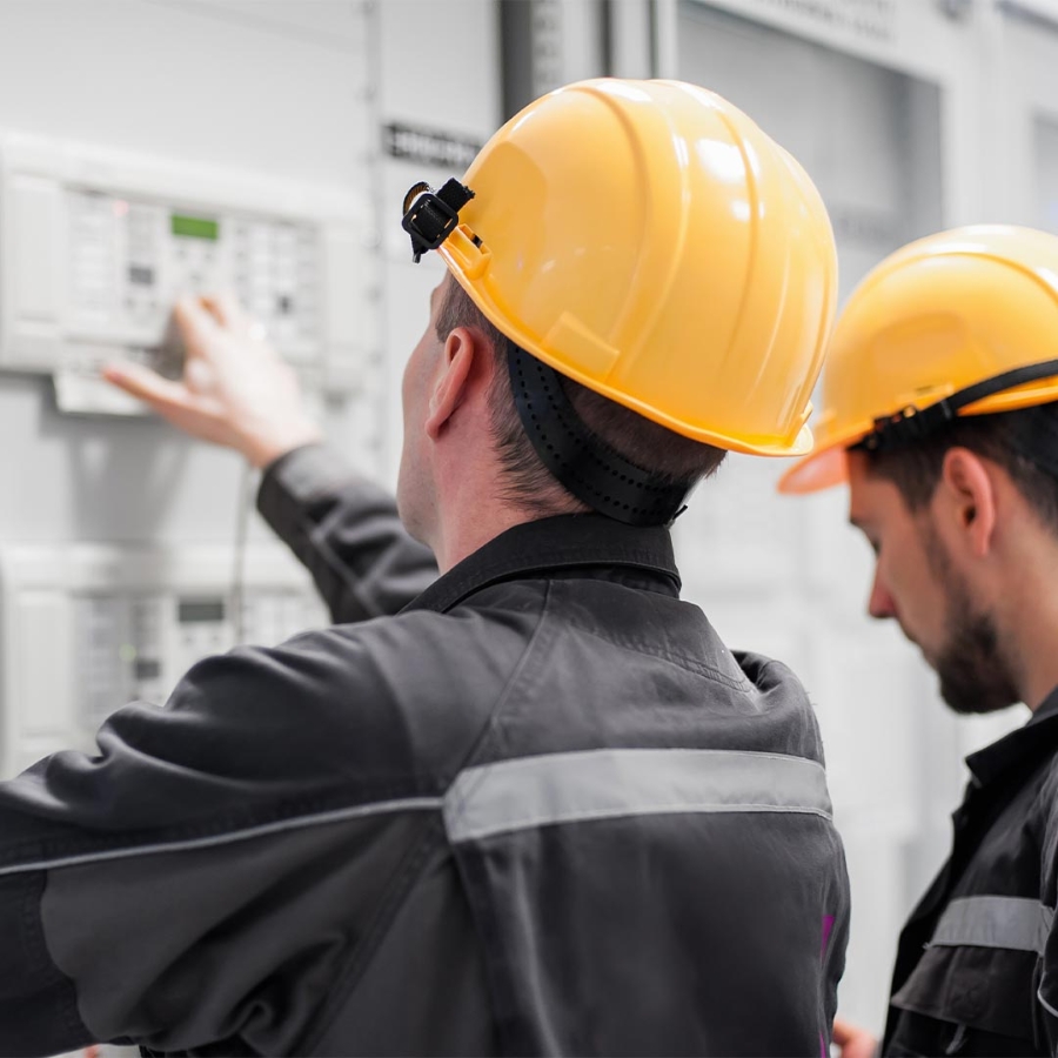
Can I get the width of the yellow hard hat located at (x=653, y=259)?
0.22m
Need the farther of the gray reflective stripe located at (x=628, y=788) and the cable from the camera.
The cable
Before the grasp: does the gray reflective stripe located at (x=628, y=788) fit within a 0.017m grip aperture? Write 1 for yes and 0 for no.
0
